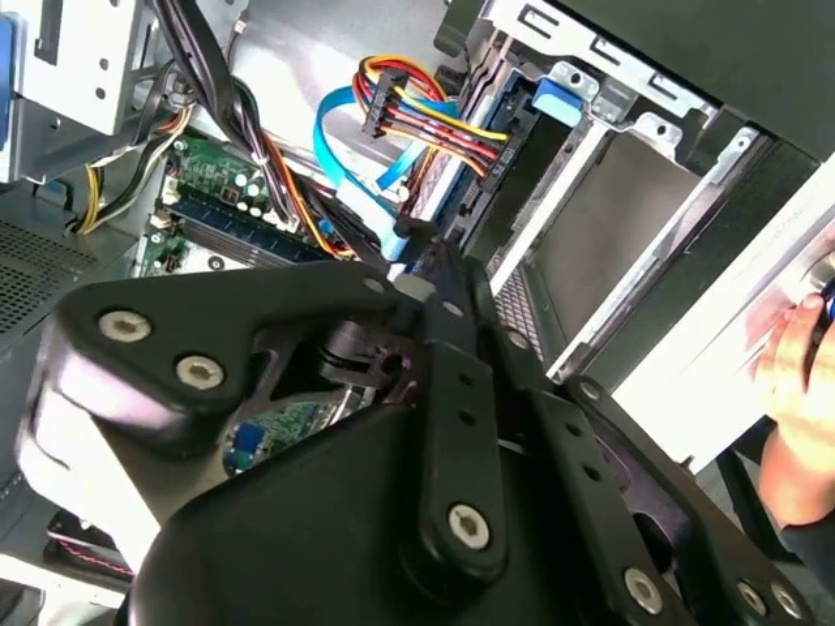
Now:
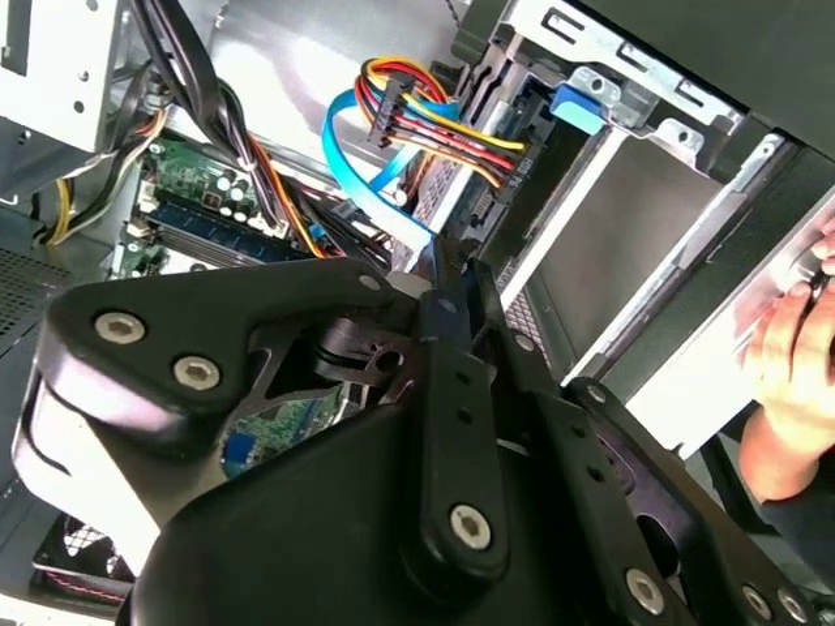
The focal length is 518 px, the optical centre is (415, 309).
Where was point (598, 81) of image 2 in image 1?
[576, 75]
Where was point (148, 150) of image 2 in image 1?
[172, 147]
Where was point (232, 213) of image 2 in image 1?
[248, 208]
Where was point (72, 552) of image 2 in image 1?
[84, 525]
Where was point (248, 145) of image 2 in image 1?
[261, 141]
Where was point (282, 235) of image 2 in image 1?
[294, 230]
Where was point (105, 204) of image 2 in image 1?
[131, 196]
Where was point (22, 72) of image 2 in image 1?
[53, 62]
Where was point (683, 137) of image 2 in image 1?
[661, 131]
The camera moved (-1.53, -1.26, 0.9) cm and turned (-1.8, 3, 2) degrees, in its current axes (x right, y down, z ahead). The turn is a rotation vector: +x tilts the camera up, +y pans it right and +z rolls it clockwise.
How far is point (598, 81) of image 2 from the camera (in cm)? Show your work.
Same point in image 1: (576, 75)
Lens distortion: small
Without the rotation = (576, 75) rotated by (1.8, -3, -2) degrees = (540, 54)
Parallax in x = 540 - 598 = -58 px
Pixels from centre = 540 - 415 = 125 px
Depth = (focal length × move right - pixels from centre × move ahead) / parallax = (518 × (-1.53) - 125 × 0.9) / (-58) = (-792.54 - 112.5) / (-58) = -905.04 / (-58) = 15.6 cm
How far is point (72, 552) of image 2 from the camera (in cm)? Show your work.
Same point in image 1: (84, 525)
Lens distortion: small
Without the rotation = (84, 525) rotated by (1.8, -3, -2) degrees = (57, 525)
Parallax in y = 525 - 552 = -27 px
Pixels from centre = 525 - 309 = 216 px
Depth = (focal length × move down - pixels from centre × move ahead) / parallax = (518 × (-1.26) - 216 × 0.9) / (-27) = (-652.68 - 194.4) / (-27) = -847.08 / (-27) = 31.4 cm
